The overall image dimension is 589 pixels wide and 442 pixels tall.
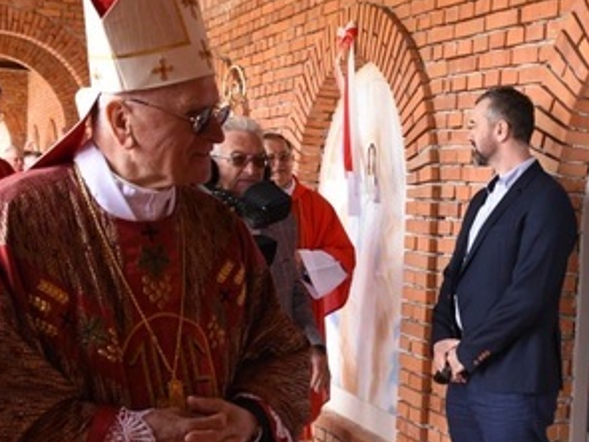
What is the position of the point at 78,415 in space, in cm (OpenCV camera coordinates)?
(-37, 34, 187)

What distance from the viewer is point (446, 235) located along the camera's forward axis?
15.9 ft

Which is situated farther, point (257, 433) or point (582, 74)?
point (582, 74)

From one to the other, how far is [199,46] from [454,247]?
7.94 feet

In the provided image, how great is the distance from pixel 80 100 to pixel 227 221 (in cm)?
38

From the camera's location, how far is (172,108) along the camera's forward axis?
2030 millimetres

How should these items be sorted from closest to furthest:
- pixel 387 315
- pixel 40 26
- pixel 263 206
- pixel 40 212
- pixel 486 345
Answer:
pixel 40 212 < pixel 486 345 < pixel 263 206 < pixel 387 315 < pixel 40 26

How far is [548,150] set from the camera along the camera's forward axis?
4.06m

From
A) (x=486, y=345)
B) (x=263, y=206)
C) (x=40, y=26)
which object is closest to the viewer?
(x=486, y=345)

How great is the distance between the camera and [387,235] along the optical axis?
5783mm

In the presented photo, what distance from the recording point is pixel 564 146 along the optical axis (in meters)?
3.98

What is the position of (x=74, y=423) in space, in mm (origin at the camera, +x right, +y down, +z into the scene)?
(-371, 348, 1856)

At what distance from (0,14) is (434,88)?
8.98 meters

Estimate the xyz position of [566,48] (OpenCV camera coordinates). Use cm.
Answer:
(102, -65, 391)

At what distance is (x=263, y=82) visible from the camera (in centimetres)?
782

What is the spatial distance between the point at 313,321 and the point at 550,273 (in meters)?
1.37

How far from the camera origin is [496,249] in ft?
12.3

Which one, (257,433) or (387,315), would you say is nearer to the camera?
(257,433)

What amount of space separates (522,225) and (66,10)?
10260 millimetres

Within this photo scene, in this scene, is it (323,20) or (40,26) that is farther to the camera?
(40,26)

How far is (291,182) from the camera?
557 centimetres

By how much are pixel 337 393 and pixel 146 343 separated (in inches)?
182

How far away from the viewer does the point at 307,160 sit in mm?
7035
